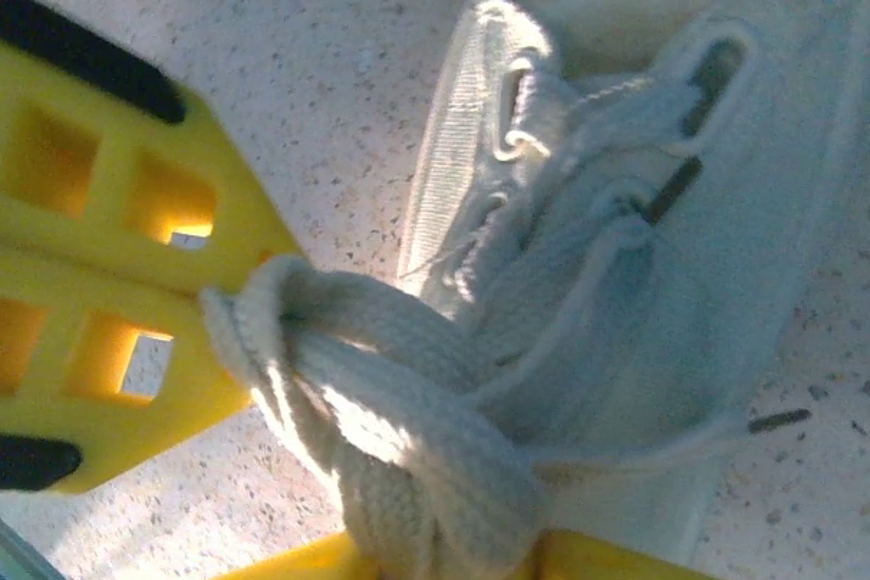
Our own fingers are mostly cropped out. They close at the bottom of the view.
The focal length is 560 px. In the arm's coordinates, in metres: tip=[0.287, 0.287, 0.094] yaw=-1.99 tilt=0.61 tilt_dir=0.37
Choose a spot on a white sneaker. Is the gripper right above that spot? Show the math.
White sneaker: pixel (635, 168)
Where the gripper would land: (455, 559)
Error right in the picture ≈ 0.025 m
Error up in the picture ≈ 0.065 m
Picture right, in the arm's axes = (cos(yaw), sin(yaw)) = (cos(-1.99), sin(-1.99)) = (-0.407, -0.913)
Picture up, in the arm's axes = (-sin(yaw), cos(yaw)) = (0.913, -0.407)
Move = error right × picture right + error up × picture up = 0.025 × (-0.407, -0.913) + 0.065 × (0.913, -0.407) = (0.049, -0.049) m
Target = tip + move = (0.287, 0.287) + (0.049, -0.049) = (0.336, 0.238) m
Length of the move = √(0.049² + (-0.049)²) = 0.069 m
Lined up (within 0.02 m)? 0.069 ≥ 0.02, so no
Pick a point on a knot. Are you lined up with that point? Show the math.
Knot: pixel (363, 379)
Where the gripper would land: (455, 559)
Error right in the picture ≈ 0.001 m
Error up in the picture ≈ 0.032 m
Picture right, in the arm's axes = (cos(yaw), sin(yaw)) = (cos(-1.99), sin(-1.99)) = (-0.407, -0.913)
Picture up, in the arm's axes = (-sin(yaw), cos(yaw)) = (0.913, -0.407)
Move = error right × picture right + error up × picture up = 0.001 × (-0.407, -0.913) + 0.032 × (0.913, -0.407) = (0.029, -0.014) m
Target = tip + move = (0.287, 0.287) + (0.029, -0.014) = (0.316, 0.273) m
Length of the move = √(0.029² + (-0.014)²) = 0.032 m
Lined up (within 0.02 m)? 0.032 ≥ 0.02, so no
